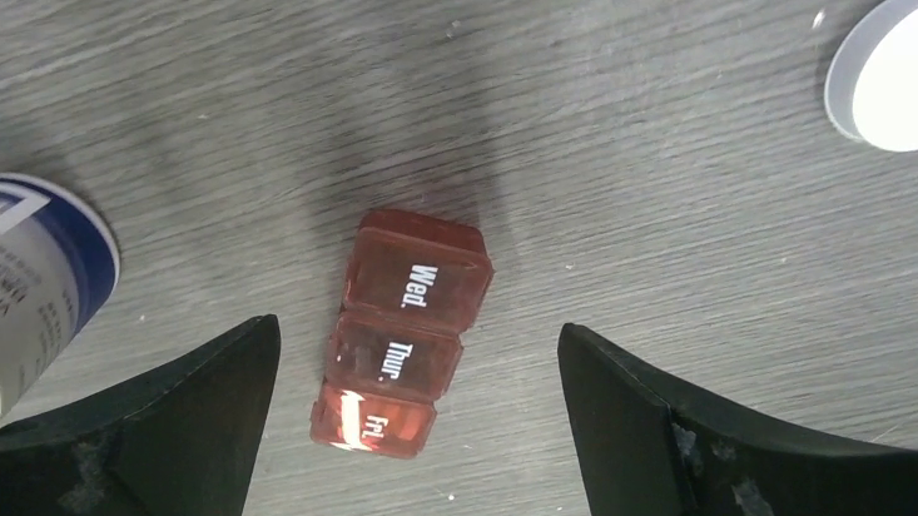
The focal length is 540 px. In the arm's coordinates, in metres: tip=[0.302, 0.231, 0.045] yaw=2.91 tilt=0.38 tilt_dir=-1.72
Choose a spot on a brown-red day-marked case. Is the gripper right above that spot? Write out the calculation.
Brown-red day-marked case: at (405, 336)
Where the gripper would land: (416, 314)
Gap right in the picture ≈ -0.003 m
Gap up in the picture ≈ -0.007 m
Picture right, in the arm's axes = (cos(yaw), sin(yaw)) = (cos(2.91), sin(2.91)) = (-0.973, 0.230)
Picture up, in the arm's axes = (-sin(yaw), cos(yaw)) = (-0.230, -0.973)
Move = gap right × picture right + gap up × picture up = -0.003 × (-0.973, 0.230) + (-0.007) × (-0.230, -0.973) = (0.005, 0.006) m
Target = tip + move = (0.302, 0.231) + (0.005, 0.006) = (0.307, 0.237) m
Distance to move = √(0.005² + 0.006²) = 0.008 m
Lined up (within 0.02 m)? 0.008 < 0.02, so yes
